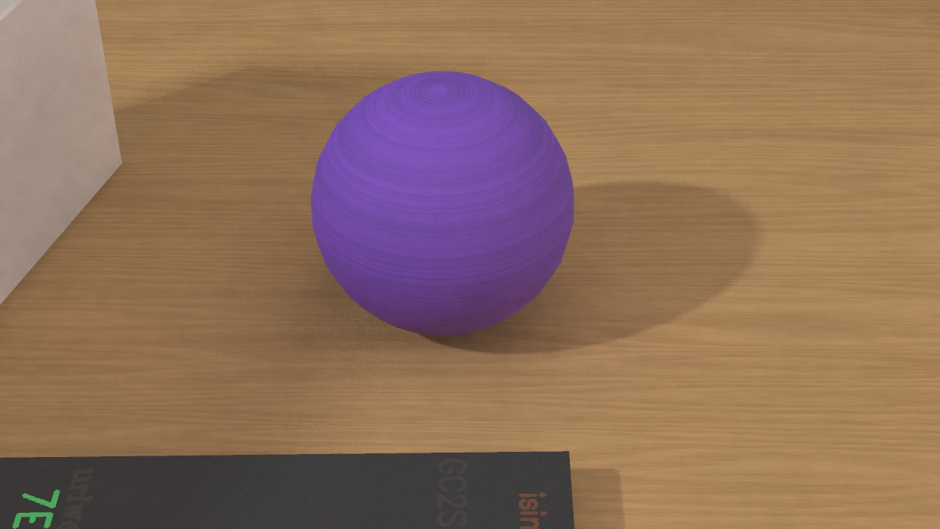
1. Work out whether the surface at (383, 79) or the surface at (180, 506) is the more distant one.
the surface at (383, 79)
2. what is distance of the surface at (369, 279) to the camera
about 40.1 centimeters
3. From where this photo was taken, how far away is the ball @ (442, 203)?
about 38.9 centimeters
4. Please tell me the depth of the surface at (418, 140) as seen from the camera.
about 39.2 centimeters
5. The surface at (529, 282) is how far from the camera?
about 40.6 centimeters
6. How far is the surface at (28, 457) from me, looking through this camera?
about 38.0 centimeters
